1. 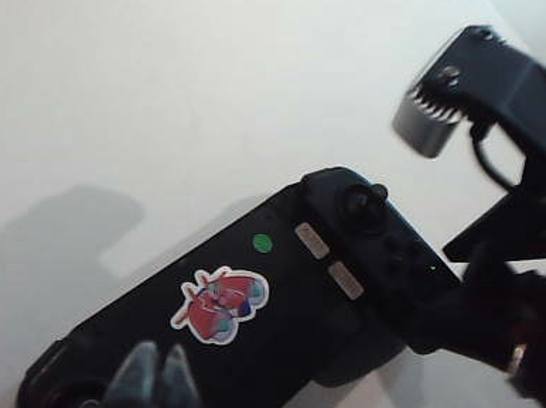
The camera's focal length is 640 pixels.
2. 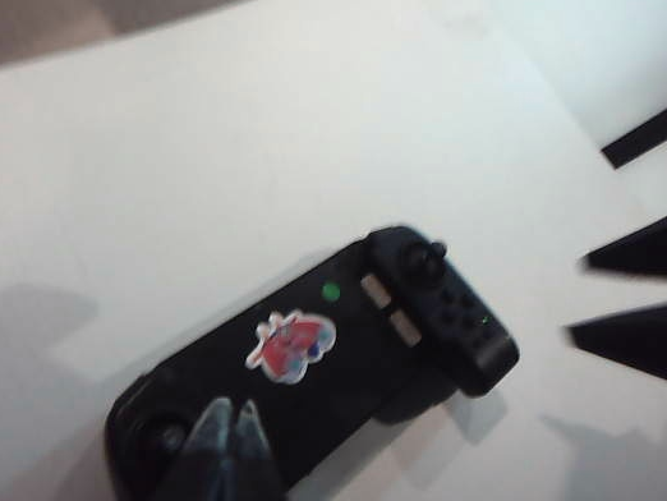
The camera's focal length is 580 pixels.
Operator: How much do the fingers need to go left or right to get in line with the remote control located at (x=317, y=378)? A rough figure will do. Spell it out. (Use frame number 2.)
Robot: right by two centimetres
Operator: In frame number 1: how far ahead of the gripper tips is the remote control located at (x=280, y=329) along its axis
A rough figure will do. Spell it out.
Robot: fifteen centimetres
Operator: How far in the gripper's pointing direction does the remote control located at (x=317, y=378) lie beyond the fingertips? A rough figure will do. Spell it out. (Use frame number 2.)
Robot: fifteen centimetres
